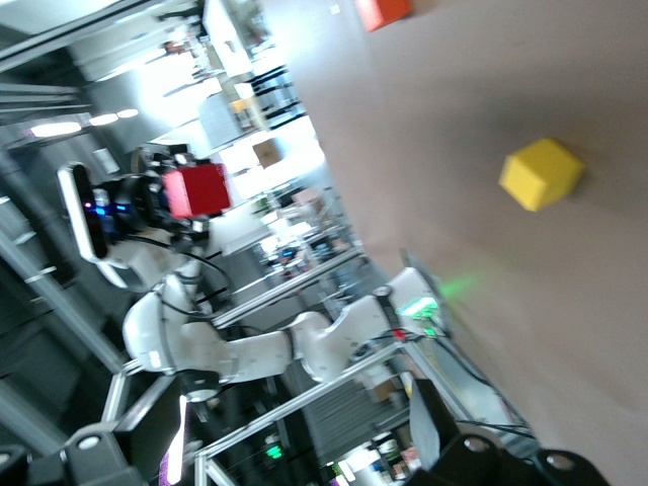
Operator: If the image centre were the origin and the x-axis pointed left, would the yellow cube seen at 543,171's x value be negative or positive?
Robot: Negative.
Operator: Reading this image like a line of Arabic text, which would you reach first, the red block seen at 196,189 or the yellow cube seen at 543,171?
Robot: The yellow cube.
